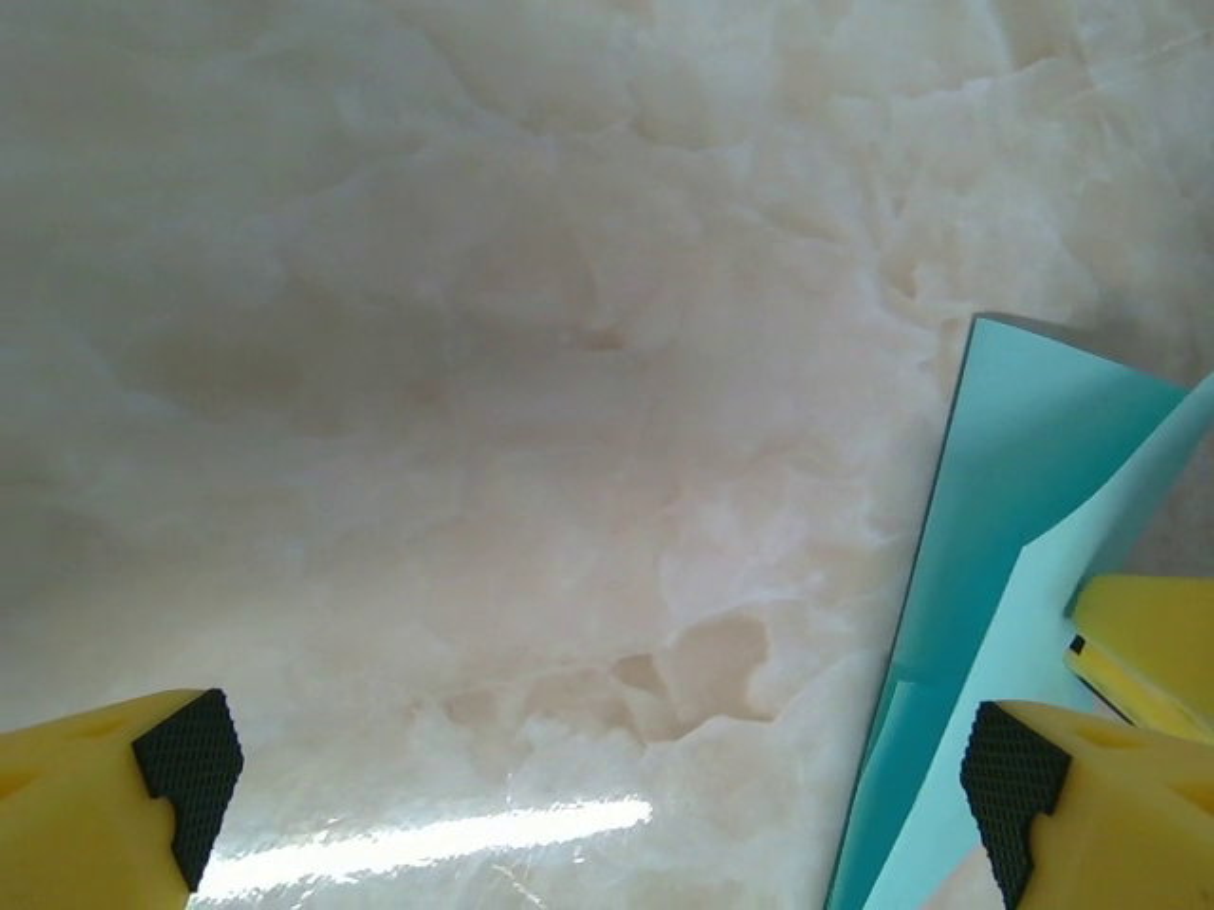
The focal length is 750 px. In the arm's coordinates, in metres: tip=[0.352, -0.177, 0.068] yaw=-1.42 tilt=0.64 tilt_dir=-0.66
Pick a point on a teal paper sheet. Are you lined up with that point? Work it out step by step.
Teal paper sheet: at (1068, 444)
Where the gripper would land, going straight down: (463, 633)
Gap right in the picture ~ 0.181 m
Gap up in the picture ~ 0.036 m
Picture right, in the arm's axes = (cos(yaw), sin(yaw)) = (cos(-1.42), sin(-1.42)) = (0.150, -0.989)
Picture up, in the arm's axes = (-sin(yaw), cos(yaw)) = (0.989, 0.150)
Move = gap right * picture right + gap up * picture up = 0.181 * (0.150, -0.989) + 0.036 * (0.989, 0.150) = (0.063, -0.174) m
New position = tip + move = (0.352, -0.177) + (0.063, -0.174) = (0.415, -0.351) m
Length of the move = sqrt(0.063**2 + (-0.174)**2) = 0.185 m
Lined up (within 0.02 m)? 0.185 >= 0.02, so no
